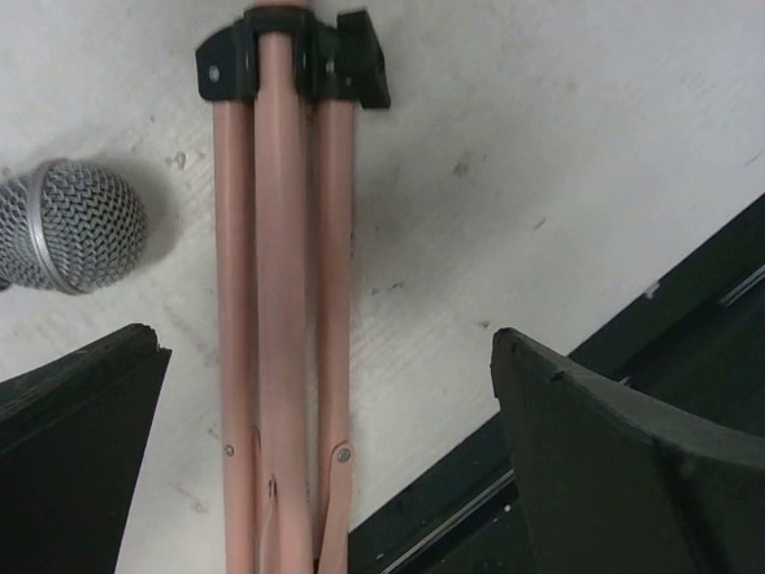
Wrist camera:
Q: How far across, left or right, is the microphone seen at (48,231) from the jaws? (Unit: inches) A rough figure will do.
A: Left: 4 in
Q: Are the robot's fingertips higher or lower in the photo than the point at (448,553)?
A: Higher
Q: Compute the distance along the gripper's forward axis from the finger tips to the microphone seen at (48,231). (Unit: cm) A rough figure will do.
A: 5 cm
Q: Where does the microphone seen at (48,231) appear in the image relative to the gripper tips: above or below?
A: Above
